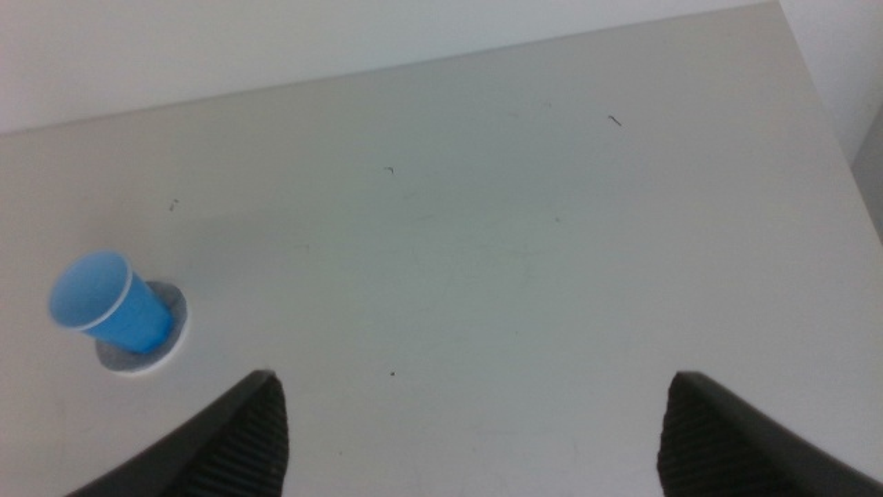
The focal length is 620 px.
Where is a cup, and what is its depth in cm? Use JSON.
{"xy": [105, 304], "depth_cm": 48.7}
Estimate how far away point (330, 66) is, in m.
0.650
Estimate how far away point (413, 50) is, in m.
0.633
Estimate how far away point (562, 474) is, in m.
0.417
